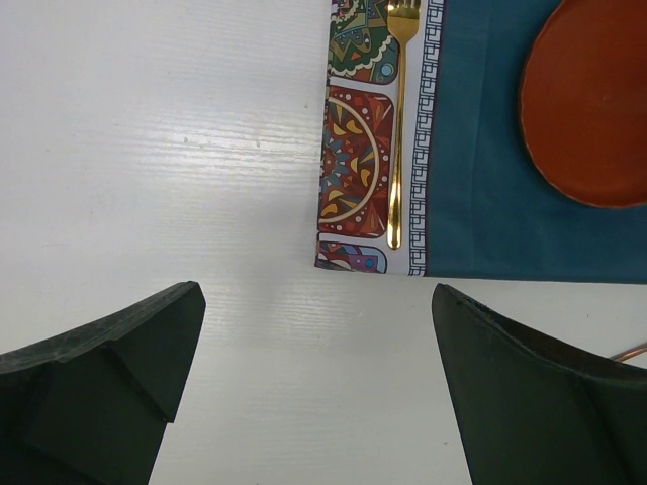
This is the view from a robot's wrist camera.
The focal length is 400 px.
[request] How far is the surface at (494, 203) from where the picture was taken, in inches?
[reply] 12.2 inches
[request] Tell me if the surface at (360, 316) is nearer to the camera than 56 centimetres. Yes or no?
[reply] Yes
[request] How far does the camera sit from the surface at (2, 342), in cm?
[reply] 29.2 centimetres
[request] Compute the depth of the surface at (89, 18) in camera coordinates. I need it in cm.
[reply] 26.9 centimetres
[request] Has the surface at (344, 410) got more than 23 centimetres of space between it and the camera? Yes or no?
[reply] Yes
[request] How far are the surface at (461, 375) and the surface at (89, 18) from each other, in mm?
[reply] 320 millimetres
